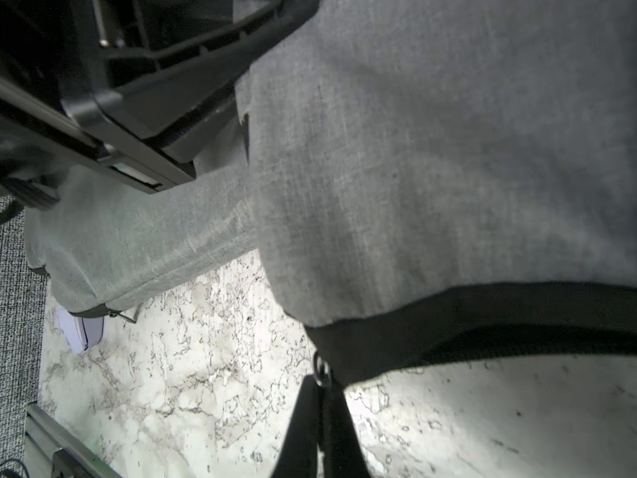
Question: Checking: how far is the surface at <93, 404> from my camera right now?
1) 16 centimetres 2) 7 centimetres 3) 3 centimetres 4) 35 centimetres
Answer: 4

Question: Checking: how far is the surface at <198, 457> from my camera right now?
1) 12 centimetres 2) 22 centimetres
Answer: 2

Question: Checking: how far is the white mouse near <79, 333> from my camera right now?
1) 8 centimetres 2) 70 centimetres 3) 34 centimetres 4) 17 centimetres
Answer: 3

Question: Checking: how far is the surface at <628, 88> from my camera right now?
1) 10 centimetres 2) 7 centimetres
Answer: 2

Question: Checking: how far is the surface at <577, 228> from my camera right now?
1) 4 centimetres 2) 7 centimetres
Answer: 2

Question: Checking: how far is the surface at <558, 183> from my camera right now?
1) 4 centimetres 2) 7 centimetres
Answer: 2

